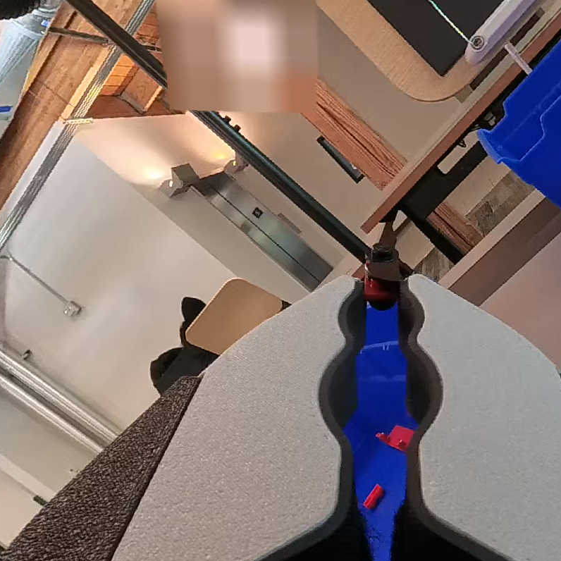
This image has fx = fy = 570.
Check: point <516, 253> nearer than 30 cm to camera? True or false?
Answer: false
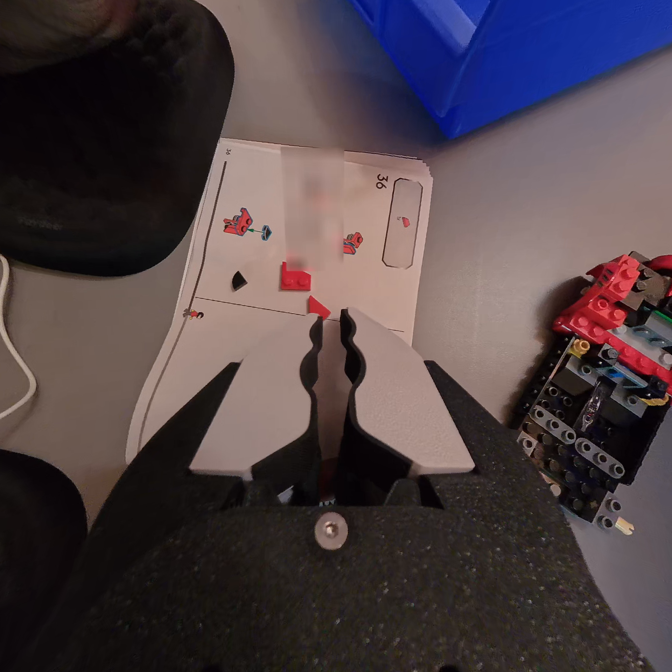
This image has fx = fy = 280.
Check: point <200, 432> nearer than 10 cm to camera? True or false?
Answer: true
